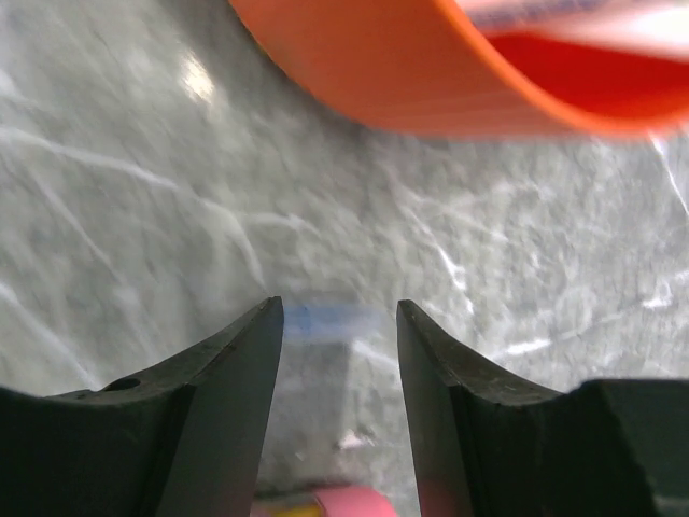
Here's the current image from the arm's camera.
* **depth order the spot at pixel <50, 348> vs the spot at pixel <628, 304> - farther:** The spot at pixel <628, 304>.
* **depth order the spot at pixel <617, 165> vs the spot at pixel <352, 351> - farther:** The spot at pixel <617, 165>.
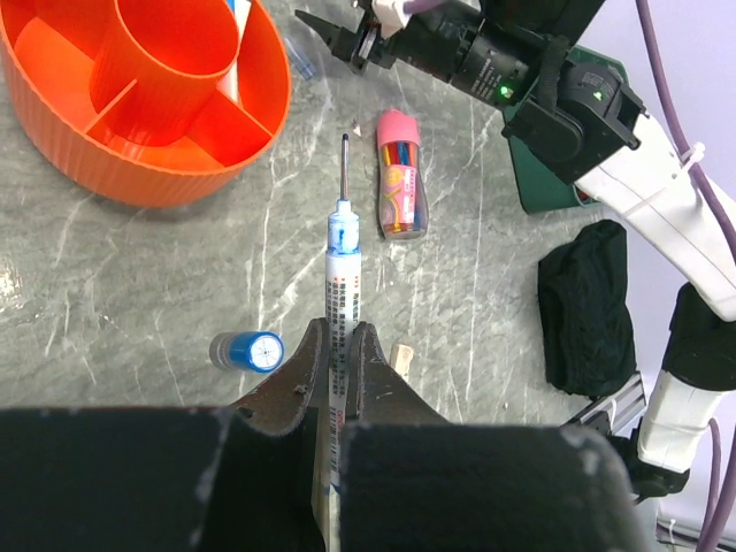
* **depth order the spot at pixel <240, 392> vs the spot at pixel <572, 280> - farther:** The spot at pixel <572, 280>.
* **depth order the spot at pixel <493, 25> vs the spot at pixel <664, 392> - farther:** The spot at pixel <664, 392>.
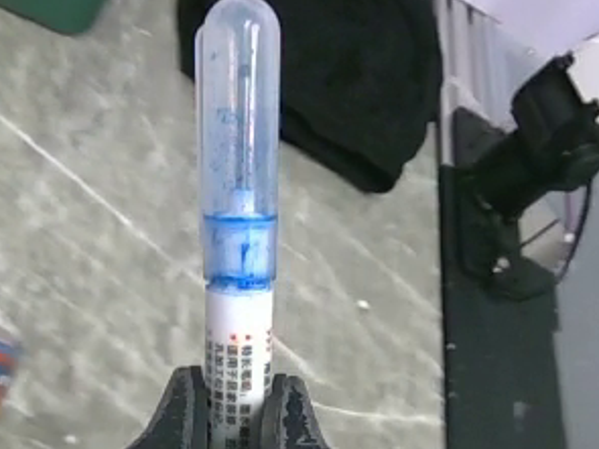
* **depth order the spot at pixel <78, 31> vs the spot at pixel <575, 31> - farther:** The spot at pixel <575, 31>.
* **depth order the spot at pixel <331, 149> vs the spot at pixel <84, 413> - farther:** The spot at pixel <331, 149>.
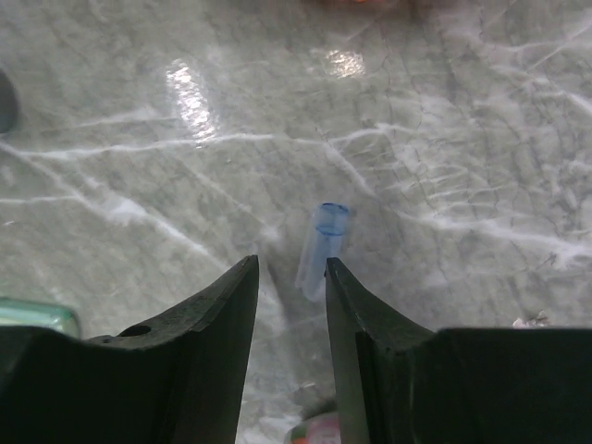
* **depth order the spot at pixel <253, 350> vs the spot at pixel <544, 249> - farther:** The spot at pixel <253, 350>.
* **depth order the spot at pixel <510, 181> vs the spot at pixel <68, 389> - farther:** The spot at pixel <510, 181>.
